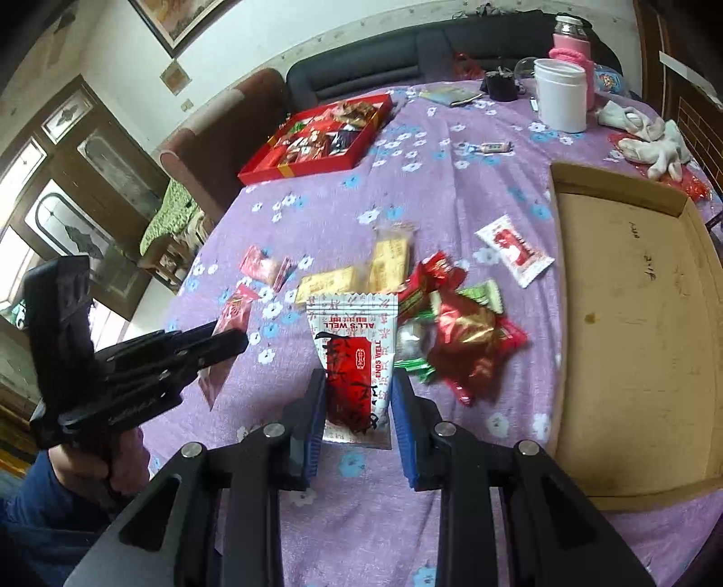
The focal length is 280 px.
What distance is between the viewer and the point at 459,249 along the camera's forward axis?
25.2 cm

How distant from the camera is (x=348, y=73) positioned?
3.693 feet

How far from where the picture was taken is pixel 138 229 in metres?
2.36

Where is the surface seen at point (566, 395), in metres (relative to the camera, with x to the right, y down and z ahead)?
(0.150, 0.066, 0.152)

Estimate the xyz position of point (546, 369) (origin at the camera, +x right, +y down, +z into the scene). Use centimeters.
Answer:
(13.8, 4.9, 16.9)

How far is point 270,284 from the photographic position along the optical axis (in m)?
0.32

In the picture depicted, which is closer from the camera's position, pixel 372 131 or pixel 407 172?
pixel 407 172

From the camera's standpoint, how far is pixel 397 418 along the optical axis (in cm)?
9.6

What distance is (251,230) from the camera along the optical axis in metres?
0.41

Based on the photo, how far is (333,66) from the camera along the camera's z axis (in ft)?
3.67

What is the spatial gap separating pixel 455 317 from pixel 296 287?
190 millimetres

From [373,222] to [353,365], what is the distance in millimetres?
234

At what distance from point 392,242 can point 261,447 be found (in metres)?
0.24

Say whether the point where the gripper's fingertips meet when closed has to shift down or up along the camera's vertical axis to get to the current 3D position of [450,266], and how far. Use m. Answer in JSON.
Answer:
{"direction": "up", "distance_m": 0.069}

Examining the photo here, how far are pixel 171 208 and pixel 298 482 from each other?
2683mm

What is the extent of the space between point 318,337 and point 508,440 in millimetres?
152

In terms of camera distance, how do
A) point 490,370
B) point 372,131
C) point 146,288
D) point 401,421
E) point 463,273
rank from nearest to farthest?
point 401,421 → point 490,370 → point 463,273 → point 372,131 → point 146,288

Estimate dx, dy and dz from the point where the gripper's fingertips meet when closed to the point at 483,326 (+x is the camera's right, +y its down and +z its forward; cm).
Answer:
(8.1, -2.1, 4.2)

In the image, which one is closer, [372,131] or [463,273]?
[463,273]

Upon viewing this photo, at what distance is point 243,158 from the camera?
1.29 meters

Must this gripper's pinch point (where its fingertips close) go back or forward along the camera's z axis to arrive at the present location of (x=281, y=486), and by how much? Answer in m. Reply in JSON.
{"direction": "back", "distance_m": 0.066}

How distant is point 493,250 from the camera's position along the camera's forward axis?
0.24m

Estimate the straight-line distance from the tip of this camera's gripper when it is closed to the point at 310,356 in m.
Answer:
0.14

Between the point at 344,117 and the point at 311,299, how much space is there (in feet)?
1.54

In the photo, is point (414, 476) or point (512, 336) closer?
point (414, 476)

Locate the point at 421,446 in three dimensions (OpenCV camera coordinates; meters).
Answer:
(0.018, 0.042, 0.072)

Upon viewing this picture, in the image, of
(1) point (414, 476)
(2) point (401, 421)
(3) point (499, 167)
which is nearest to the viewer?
(1) point (414, 476)
